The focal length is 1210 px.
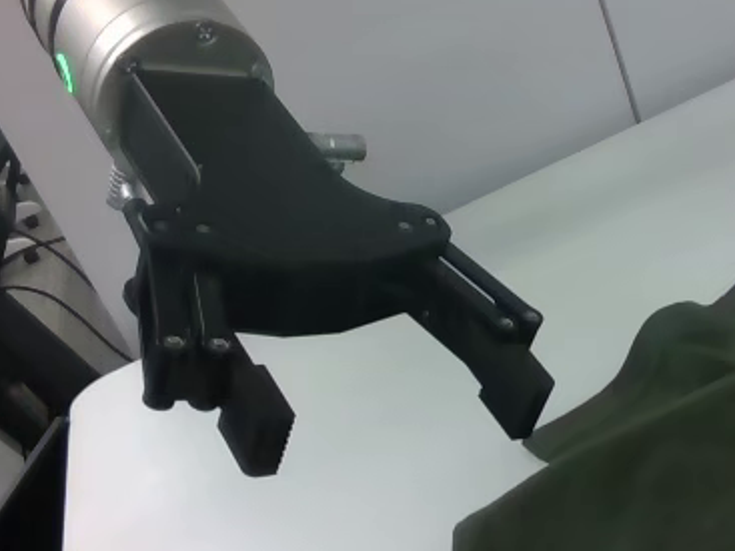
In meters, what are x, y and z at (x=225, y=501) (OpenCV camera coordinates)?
(-0.072, 0.115, 0.624)

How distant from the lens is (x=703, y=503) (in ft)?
1.486

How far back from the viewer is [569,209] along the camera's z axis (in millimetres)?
771

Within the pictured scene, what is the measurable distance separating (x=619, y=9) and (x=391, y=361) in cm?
32.4

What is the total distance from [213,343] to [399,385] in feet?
1.214

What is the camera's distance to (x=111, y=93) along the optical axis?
1.197ft

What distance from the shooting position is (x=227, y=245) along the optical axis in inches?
12.28

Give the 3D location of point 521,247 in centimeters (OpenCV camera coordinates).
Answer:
(9.6, -1.8, 75.3)

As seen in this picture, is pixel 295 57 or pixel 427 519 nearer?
pixel 427 519

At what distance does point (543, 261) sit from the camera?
72.1 centimetres

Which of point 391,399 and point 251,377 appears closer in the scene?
point 251,377

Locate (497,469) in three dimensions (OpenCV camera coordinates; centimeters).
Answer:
(5.9, 8.8, 54.4)

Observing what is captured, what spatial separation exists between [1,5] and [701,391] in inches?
19.90

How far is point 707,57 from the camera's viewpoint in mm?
858

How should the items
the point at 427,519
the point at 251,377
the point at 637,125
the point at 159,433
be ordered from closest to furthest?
1. the point at 251,377
2. the point at 427,519
3. the point at 159,433
4. the point at 637,125

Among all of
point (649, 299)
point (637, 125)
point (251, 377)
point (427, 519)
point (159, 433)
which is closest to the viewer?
point (251, 377)

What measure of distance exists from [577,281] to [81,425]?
0.327 m

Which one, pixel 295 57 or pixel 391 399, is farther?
pixel 295 57

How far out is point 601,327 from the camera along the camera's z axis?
62.1 centimetres

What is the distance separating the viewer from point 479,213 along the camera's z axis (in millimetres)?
828

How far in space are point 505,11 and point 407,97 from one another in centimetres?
8.8

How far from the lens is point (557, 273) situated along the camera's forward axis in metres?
0.697

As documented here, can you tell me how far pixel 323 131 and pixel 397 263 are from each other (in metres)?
0.526
